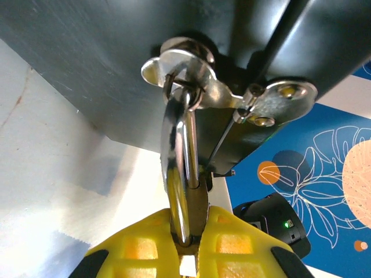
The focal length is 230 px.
Pixel (102, 173) lies at a distance from the small brass padlock at (200, 200) of about 13 centimetres.
The small brass padlock at (200, 200) appears at a camera distance of 9 centimetres.
Pixel (345, 244) and pixel (270, 153) sit about 29 centimetres from each other.
